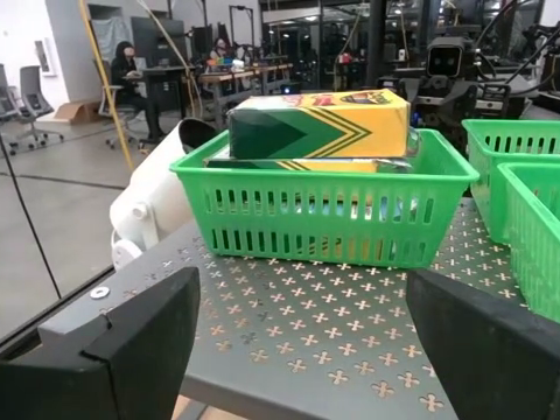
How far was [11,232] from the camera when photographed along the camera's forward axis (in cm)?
258.1

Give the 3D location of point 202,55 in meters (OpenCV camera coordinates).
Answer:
(-1.006, -1.996, 4.862)

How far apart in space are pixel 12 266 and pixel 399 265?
2.58 meters

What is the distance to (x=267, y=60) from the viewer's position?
5.79 meters

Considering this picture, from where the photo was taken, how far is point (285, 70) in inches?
235.27

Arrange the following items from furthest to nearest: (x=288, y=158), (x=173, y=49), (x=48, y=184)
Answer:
(x=173, y=49) > (x=48, y=184) > (x=288, y=158)

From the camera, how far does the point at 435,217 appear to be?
183 mm

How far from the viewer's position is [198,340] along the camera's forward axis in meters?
0.16

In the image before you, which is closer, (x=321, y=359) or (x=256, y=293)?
(x=321, y=359)

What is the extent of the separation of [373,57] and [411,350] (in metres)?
1.15

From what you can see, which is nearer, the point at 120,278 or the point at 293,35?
the point at 120,278

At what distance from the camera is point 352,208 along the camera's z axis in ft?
0.64

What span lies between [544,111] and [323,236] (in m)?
1.21

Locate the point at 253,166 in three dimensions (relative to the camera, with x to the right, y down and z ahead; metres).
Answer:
(-0.015, -0.024, 0.211)

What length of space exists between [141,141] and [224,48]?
185.4 cm

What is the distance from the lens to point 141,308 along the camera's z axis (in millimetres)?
76

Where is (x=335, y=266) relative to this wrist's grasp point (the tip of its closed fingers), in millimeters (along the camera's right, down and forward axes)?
(23, 11, 102)

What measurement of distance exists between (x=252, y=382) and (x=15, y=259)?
8.693ft

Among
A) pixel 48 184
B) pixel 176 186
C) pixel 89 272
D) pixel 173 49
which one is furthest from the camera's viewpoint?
pixel 173 49

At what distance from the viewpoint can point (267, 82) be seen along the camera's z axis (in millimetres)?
6054

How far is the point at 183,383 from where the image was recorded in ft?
0.47

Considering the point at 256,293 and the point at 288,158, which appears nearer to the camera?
the point at 256,293

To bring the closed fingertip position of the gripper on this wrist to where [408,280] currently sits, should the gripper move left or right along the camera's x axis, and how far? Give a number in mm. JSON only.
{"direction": "right", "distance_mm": 30}

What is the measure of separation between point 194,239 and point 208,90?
16.717 ft

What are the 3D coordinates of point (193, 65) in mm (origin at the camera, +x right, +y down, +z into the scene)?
(-1070, -1767, 4614)

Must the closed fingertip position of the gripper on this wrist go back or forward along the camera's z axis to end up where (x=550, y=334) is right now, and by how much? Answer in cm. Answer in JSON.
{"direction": "back", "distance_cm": 4.3}

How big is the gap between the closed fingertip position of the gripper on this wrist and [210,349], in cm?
6.8
